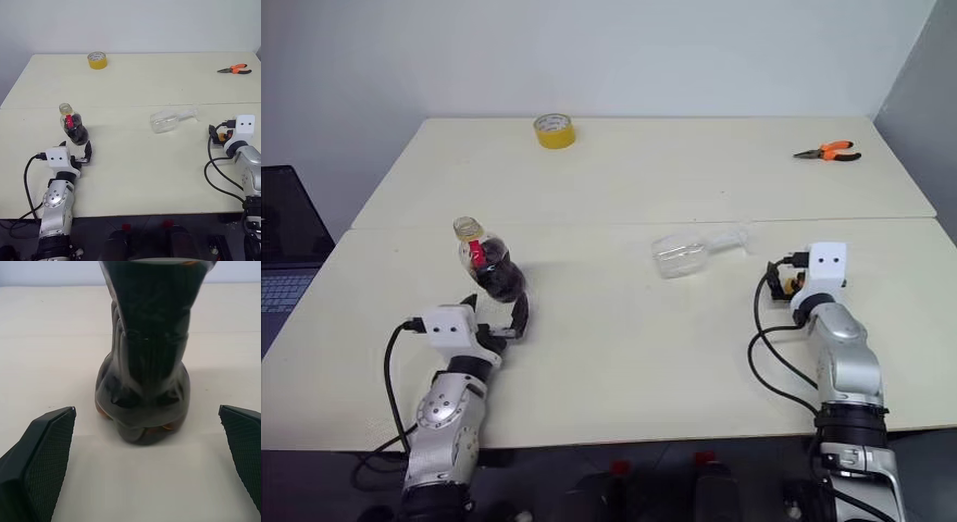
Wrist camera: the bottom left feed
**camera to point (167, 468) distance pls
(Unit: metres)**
0.102 m

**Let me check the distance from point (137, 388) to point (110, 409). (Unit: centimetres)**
1.9 cm

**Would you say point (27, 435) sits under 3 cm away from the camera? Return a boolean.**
False

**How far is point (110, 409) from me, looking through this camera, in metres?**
0.097 m

